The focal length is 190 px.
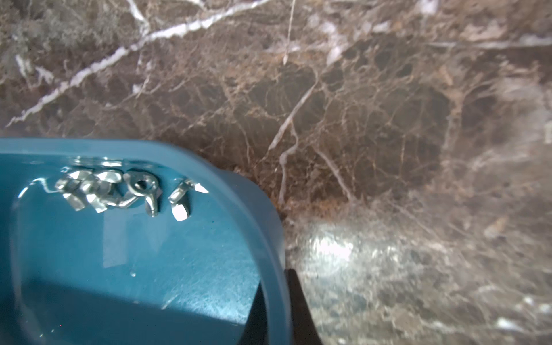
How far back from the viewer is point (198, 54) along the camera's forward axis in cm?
12.4

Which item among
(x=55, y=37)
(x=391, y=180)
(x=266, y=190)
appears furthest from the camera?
(x=55, y=37)

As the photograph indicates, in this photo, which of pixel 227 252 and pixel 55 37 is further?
pixel 55 37

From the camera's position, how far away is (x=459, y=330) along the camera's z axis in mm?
117

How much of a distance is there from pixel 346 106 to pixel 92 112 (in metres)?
0.20

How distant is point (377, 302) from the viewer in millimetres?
126

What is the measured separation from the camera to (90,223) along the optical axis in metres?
0.15

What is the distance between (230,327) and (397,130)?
0.15m

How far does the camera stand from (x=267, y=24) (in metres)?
0.11

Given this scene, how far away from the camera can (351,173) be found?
114 millimetres

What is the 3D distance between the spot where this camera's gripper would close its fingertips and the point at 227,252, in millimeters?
45

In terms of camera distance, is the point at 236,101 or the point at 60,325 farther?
the point at 60,325

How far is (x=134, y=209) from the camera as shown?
0.473 feet

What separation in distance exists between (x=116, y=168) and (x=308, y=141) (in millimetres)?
139

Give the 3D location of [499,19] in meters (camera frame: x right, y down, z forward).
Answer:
(0.099, -0.063, 0.085)

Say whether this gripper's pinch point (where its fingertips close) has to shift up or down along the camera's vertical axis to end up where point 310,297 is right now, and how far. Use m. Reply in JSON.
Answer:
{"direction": "down", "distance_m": 0.033}

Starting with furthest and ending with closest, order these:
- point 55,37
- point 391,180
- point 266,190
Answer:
point 55,37
point 266,190
point 391,180

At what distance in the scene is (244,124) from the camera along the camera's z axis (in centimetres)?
12.5

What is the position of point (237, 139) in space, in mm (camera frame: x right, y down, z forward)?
(-24, -21, 128)

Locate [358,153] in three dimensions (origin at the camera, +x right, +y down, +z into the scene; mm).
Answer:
(49, -10, 111)

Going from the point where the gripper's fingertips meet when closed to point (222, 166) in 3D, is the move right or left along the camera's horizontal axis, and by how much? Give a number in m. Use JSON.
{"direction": "left", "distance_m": 0.036}

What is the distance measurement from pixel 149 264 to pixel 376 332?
0.547ft

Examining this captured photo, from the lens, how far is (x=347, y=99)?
0.350 ft

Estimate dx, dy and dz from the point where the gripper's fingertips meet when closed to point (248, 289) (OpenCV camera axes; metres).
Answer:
(-0.017, 0.020, 0.030)

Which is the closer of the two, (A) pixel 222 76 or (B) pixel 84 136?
(A) pixel 222 76

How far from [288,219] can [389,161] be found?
2.69 inches

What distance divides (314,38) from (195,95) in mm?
81
